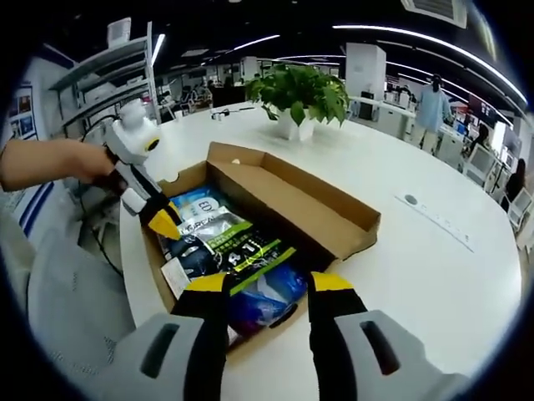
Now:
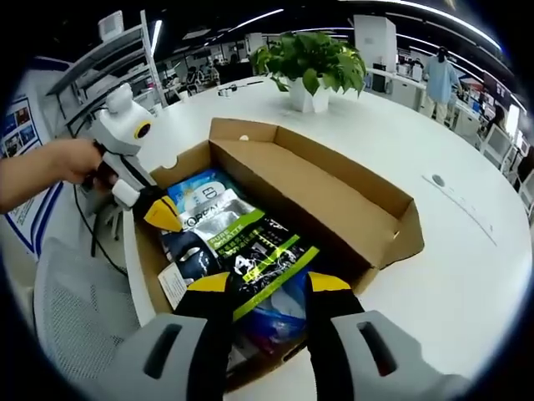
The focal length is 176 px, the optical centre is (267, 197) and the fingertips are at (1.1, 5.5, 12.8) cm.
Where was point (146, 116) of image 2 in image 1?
[156, 133]
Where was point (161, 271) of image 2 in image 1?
[164, 264]
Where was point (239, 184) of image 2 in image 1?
[231, 199]
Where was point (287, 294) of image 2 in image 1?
[270, 280]
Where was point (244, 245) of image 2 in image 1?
[236, 245]
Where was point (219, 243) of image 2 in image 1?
[215, 244]
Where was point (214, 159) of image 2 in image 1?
[210, 177]
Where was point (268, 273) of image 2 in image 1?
[255, 265]
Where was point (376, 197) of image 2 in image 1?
[348, 213]
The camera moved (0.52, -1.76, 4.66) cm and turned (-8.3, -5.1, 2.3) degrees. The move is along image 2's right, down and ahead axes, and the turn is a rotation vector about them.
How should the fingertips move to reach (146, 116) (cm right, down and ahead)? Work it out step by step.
Match in image 1: (156, 133)
Lens distortion: too large to triangulate
Depth ≈ 16.0 cm
Right of the camera ≈ -14.7 cm
Down from the camera ≈ -9.9 cm
Offset = (right, down, depth) - fingertips = (-14.7, -9.9, 16.0) - (1.1, 5.5, 12.8) = (-15.8, -15.4, 3.2) cm
Between the fingers? no
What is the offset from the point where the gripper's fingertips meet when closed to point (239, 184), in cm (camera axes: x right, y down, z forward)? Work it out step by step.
Match in image 1: (231, 199)
Lens distortion: small
Without the rotation = (231, 199) rotated by (8.3, 5.1, -2.3) degrees = (246, 175)
Disparity in y = 175 - 184 = -9 px, too small to triangulate
Depth ≈ 25.0 cm
Right of the camera = (x - centre x) * depth / focal length = (239 - 267) * 25.0 / 176 = -4.0 cm
Down from the camera = (y - centre y) * depth / focal length = (184 - 197) * 25.0 / 176 = -1.8 cm
Offset = (right, down, depth) - fingertips = (-4.0, -1.8, 25.0) - (1.1, 5.5, 12.8) = (-5.1, -7.3, 12.2) cm
Between the fingers? no
